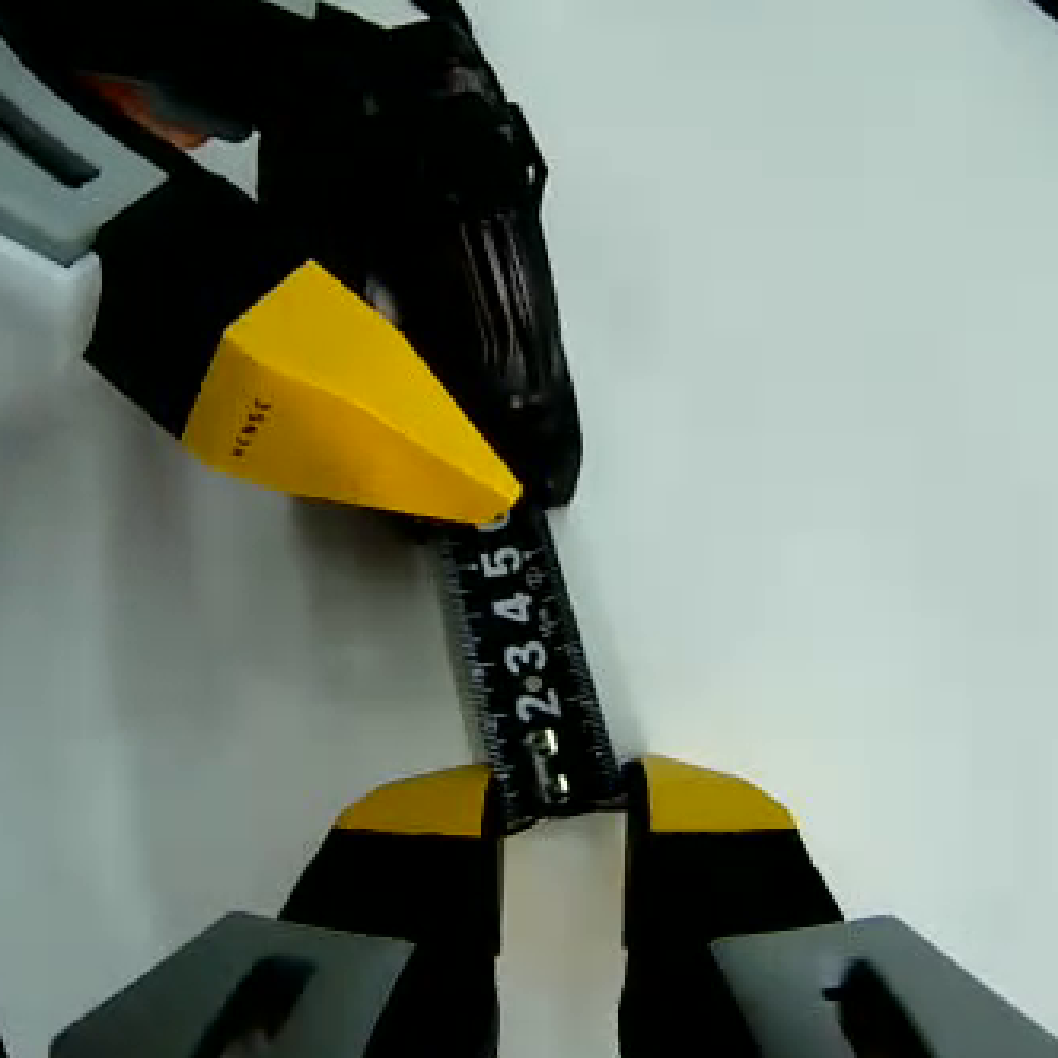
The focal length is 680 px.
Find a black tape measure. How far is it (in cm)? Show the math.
Pixel: (527, 677)
Opposite edges: (462, 685), (582, 650)
Size in the image = sqrt((582 - 462)^2 + (685 - 650)^2) = 125 px
True size: about 2.2 cm
Depth = focal length * true size / size in the image = 680 * 2.2 / 125 = 12.0 cm
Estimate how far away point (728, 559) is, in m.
0.149
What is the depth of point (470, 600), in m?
0.120
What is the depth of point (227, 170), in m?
0.234
